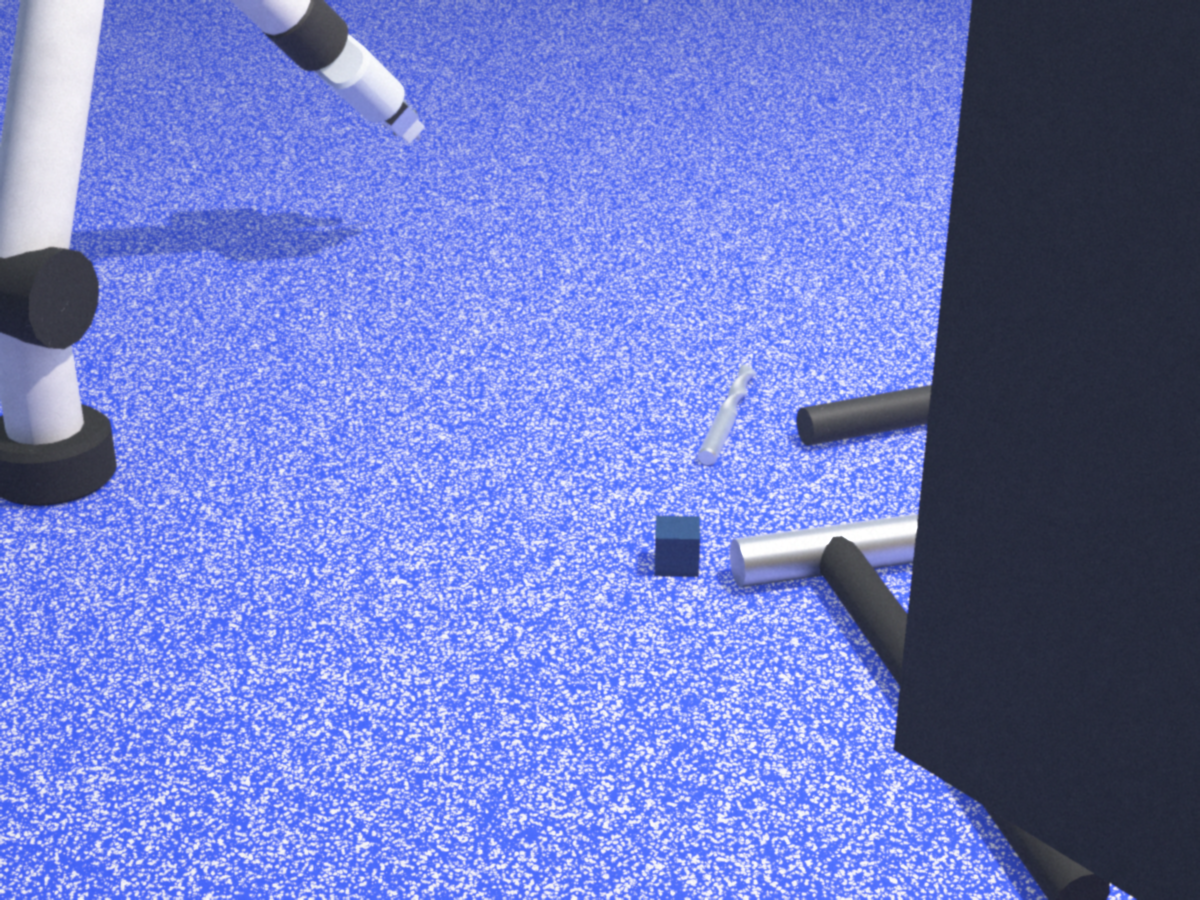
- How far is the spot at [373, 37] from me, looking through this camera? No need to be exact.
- 1.94m.
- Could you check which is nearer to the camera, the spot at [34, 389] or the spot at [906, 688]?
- The spot at [906, 688].
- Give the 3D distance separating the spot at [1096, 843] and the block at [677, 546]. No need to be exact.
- 0.37m.
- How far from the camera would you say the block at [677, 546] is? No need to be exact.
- 0.95m.
